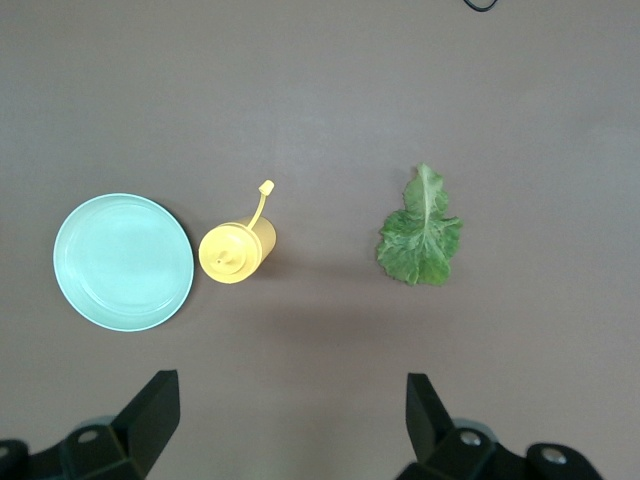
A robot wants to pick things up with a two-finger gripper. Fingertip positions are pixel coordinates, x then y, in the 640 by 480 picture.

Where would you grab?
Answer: [[200, 272], [266, 233]]

